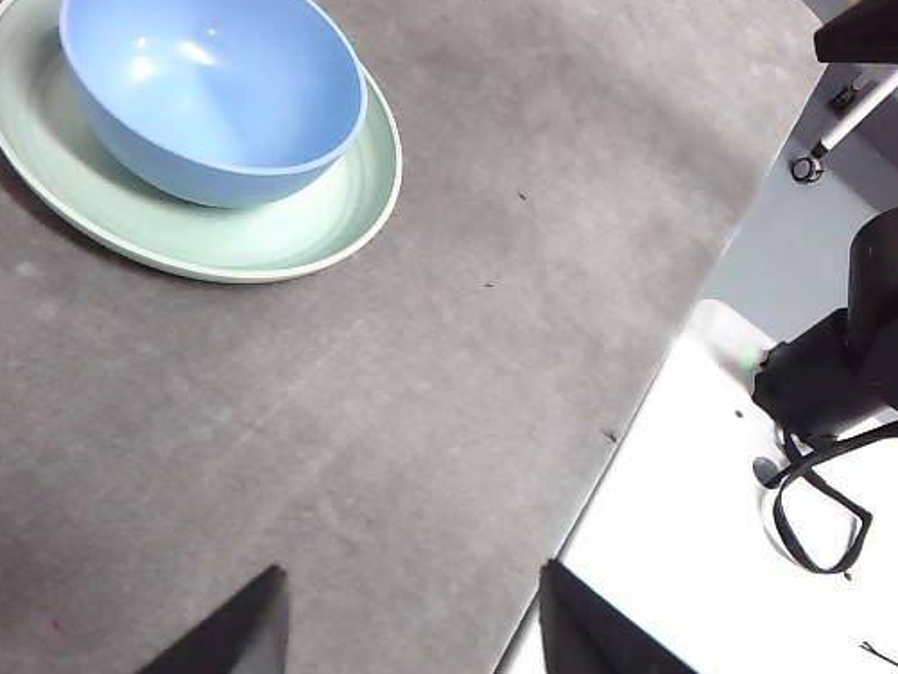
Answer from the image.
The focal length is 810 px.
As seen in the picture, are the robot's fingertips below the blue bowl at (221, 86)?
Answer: Yes.
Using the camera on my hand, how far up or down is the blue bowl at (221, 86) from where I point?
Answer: Jog 0.071 m up.
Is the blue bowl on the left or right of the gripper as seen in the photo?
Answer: For the blue bowl, it's left.
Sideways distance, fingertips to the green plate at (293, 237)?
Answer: That's 0.063 m left.
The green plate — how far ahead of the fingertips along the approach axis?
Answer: It's 0.301 m.
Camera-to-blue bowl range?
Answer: Its depth is about 0.423 m.
